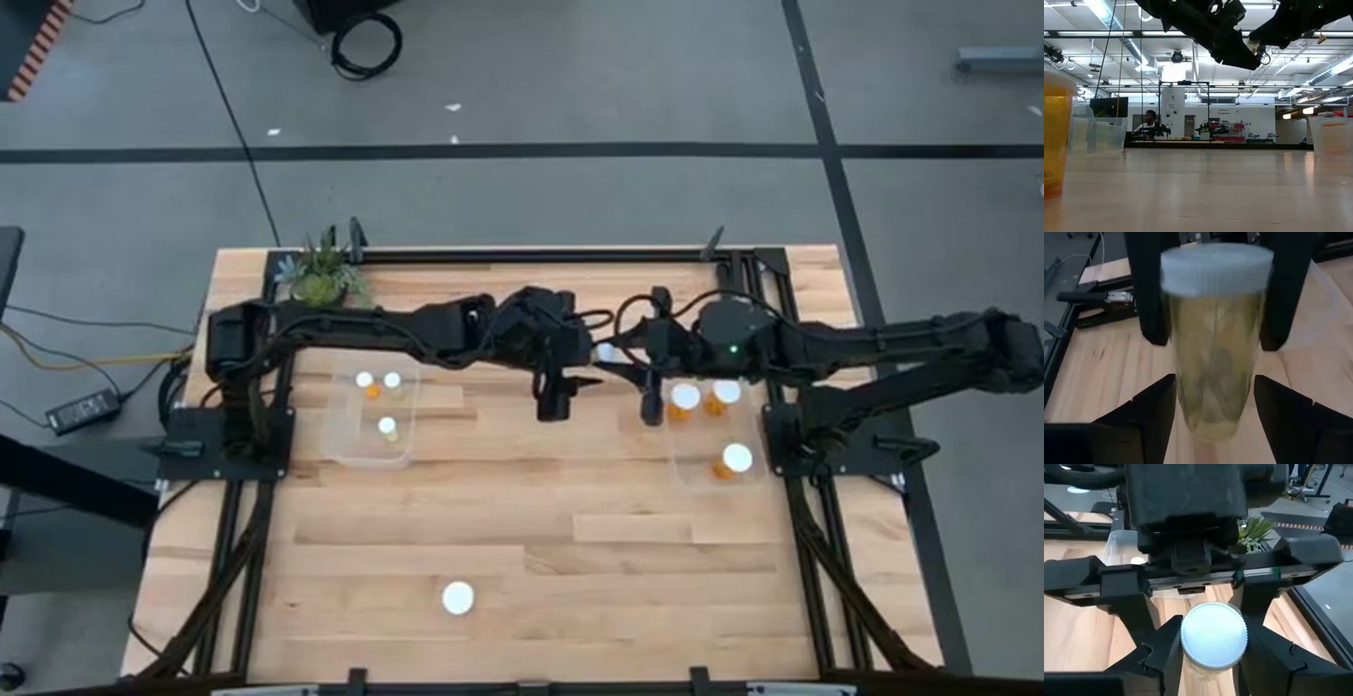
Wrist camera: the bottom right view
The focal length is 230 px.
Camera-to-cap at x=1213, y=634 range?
About 94 mm
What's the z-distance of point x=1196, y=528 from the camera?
About 121 mm
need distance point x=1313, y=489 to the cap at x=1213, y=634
About 5191 mm
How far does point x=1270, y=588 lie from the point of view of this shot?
About 139 mm
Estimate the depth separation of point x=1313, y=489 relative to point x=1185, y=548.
About 4316 mm
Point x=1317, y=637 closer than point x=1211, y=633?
Nope
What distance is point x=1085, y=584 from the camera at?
About 132 mm
